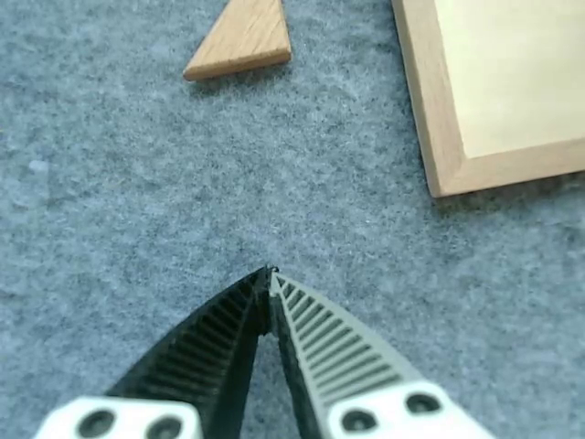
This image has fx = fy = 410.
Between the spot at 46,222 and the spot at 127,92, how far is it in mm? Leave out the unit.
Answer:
49
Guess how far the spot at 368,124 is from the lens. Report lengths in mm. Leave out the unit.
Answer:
134
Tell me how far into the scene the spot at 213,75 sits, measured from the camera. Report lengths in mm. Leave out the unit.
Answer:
131
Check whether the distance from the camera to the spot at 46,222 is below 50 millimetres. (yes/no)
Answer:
No.
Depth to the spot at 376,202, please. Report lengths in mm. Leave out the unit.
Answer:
133
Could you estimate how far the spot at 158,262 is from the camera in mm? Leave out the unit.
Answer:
133
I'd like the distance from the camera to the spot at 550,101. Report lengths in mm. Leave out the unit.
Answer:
132
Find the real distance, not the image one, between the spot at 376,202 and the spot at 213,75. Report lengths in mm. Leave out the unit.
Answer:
66
